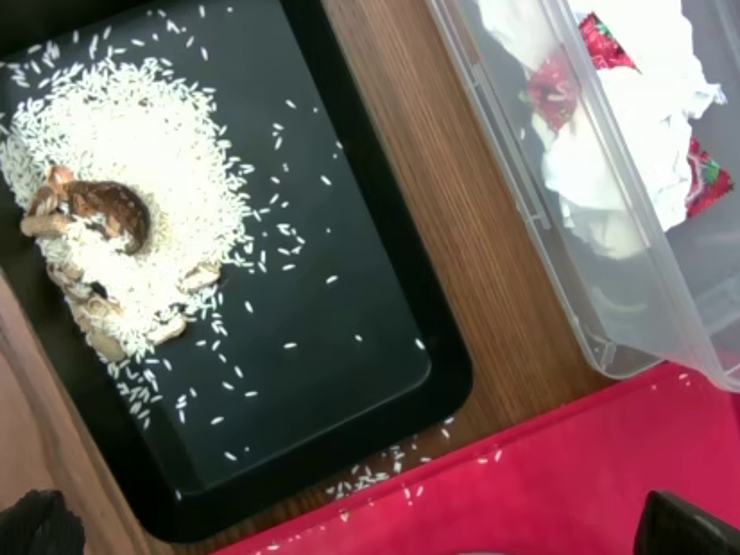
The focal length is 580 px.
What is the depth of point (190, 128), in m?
0.310
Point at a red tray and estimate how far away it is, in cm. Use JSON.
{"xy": [531, 495], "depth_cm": 36.8}
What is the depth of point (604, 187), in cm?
30.0
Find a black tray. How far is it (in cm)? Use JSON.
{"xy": [352, 394], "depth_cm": 34.0}
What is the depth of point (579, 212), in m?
0.331
